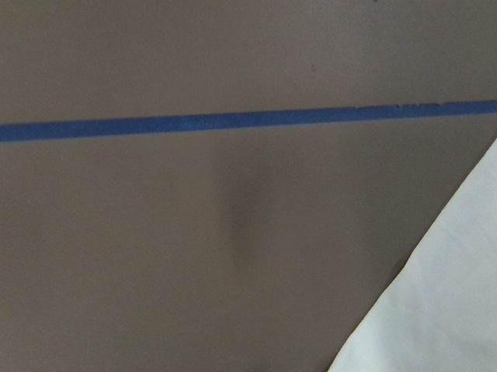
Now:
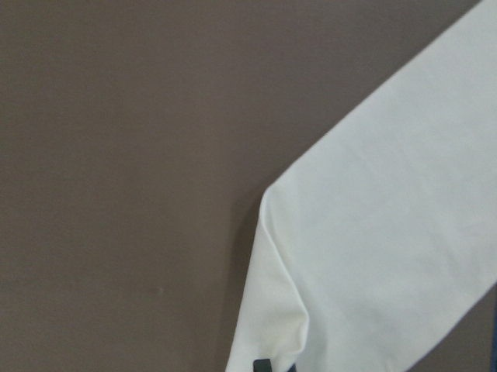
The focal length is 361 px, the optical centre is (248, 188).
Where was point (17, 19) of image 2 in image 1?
[248, 196]
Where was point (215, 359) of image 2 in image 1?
out of view
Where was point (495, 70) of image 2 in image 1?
out of view
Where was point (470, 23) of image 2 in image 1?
out of view
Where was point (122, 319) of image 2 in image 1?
out of view
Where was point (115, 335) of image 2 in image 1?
out of view
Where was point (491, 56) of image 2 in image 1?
out of view
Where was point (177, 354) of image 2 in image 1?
out of view
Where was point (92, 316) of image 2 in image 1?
out of view
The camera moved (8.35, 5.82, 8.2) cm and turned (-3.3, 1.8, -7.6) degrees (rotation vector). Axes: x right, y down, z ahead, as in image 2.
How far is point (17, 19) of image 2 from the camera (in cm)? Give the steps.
Match in image 1: (248, 196)
Lens distortion: small
Without the rotation = (248, 196) rotated by (3.3, -1.8, 7.6) degrees = (237, 174)
Parallax in x = 237 − 17 = 220 px
Pixels from centre = 237 − 248 = -11 px
Depth = (focal length × move right − pixels from centre × move ahead) ÷ parallax = (361 × 8.35 − (-11) × 8.2) ÷ 220 = (3014.35 − (-90.2)) ÷ 220 = 3104.55 ÷ 220 = 14.1 cm
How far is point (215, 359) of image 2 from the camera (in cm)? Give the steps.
Match in image 1: out of view, so can't triangulate
Depth ≈ 16.8 cm
